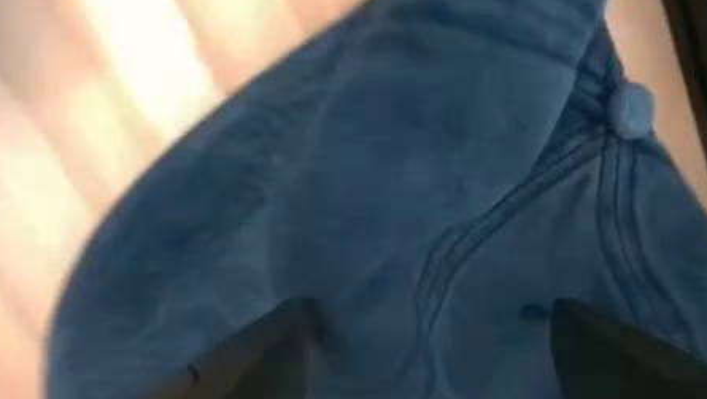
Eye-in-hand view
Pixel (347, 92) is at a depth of 14 centimetres.
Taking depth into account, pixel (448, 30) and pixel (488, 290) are 7 centimetres apart.
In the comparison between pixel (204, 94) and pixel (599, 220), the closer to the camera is pixel (599, 220).
